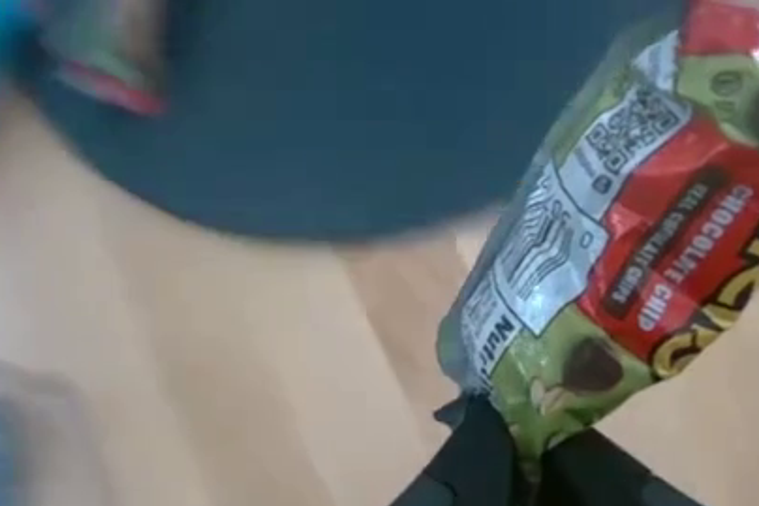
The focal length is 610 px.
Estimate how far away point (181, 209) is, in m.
0.275
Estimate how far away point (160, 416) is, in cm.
26.0
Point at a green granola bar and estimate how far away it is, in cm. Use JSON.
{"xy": [664, 207], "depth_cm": 7.9}
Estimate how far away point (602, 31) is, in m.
0.276
